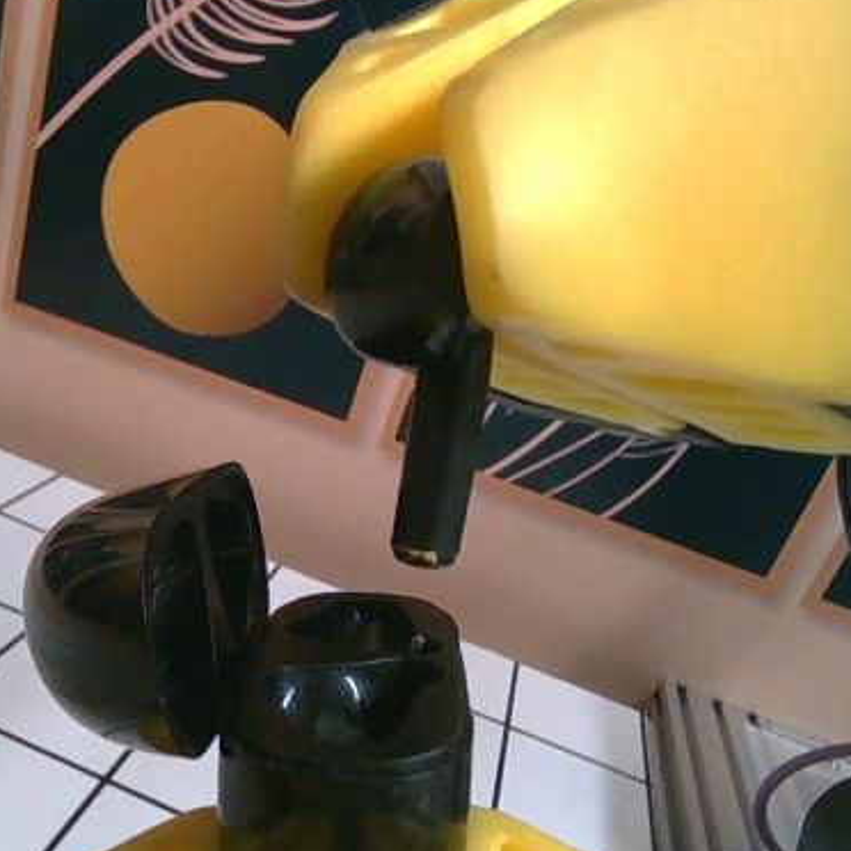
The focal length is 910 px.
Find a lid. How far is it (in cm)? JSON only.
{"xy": [145, 584], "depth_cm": 6.7}
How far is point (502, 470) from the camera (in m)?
0.720
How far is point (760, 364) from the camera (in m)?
0.066
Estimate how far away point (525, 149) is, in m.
0.060
